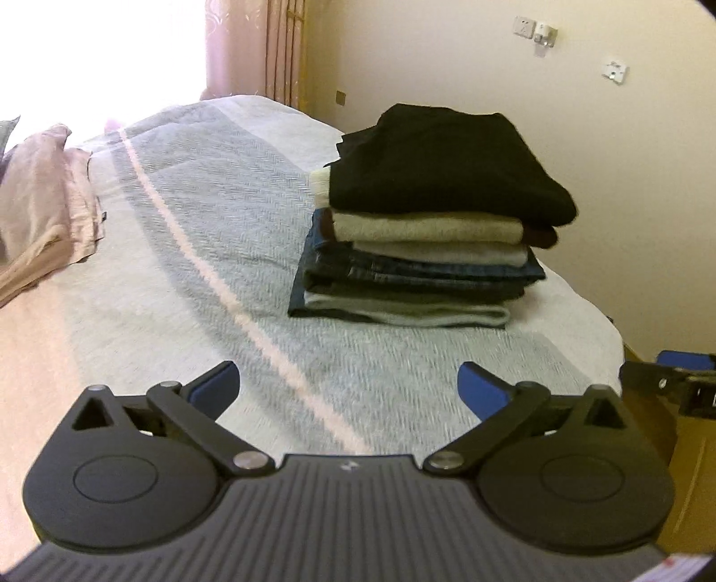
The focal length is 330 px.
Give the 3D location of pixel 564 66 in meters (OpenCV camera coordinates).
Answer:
(0.783, -0.873, 0.870)

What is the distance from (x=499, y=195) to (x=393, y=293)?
0.588 ft

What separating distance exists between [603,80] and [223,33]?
1.728 m

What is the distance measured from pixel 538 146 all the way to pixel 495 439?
1.436 meters

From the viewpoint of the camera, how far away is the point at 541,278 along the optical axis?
40.8 cm

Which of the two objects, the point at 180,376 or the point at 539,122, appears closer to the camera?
the point at 180,376

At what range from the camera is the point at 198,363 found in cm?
40.7

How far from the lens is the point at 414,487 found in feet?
0.177

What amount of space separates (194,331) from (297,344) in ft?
0.512

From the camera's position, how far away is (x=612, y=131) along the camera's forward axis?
870 mm

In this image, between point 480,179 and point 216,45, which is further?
point 216,45

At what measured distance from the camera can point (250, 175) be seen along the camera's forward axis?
729 mm

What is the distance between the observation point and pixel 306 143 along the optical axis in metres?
0.857

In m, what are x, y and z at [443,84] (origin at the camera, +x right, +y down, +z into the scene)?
(0.380, -0.962, 1.279)

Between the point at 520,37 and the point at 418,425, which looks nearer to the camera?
the point at 418,425

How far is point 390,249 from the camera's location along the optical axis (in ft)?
1.232

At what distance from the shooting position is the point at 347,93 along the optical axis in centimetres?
166.7
